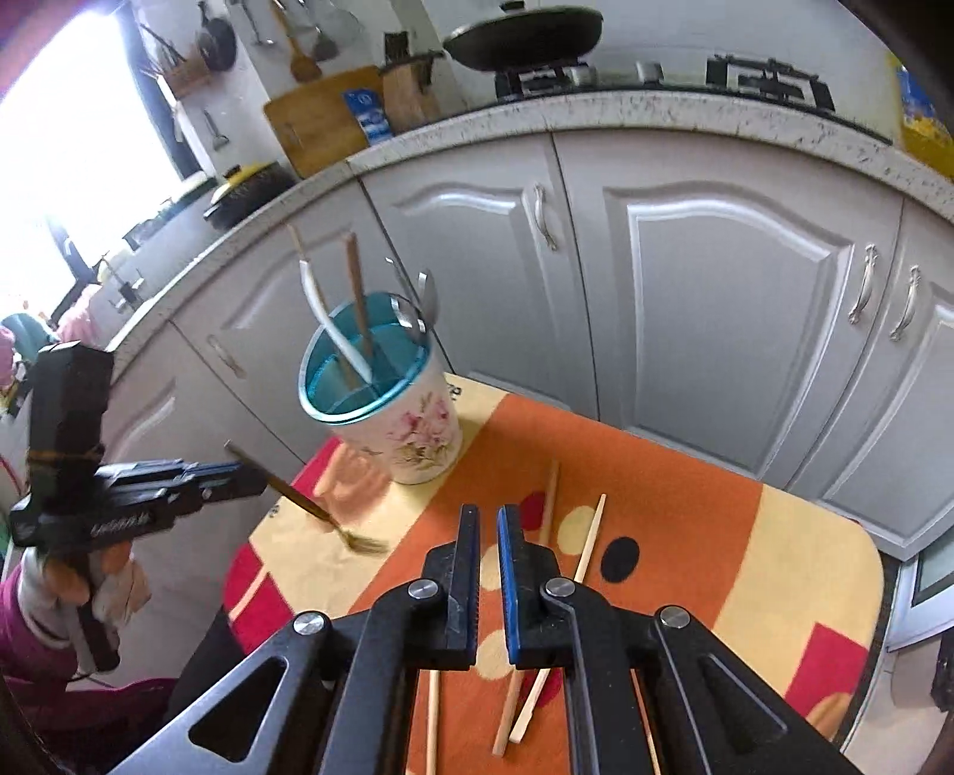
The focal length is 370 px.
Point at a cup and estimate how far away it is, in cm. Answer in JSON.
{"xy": [402, 418], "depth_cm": 27.0}
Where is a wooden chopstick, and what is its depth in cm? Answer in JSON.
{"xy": [524, 716], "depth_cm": 18.9}
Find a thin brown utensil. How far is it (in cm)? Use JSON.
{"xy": [359, 545], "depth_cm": 32.0}
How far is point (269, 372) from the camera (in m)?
0.641
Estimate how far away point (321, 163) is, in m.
0.739
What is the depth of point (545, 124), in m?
0.328
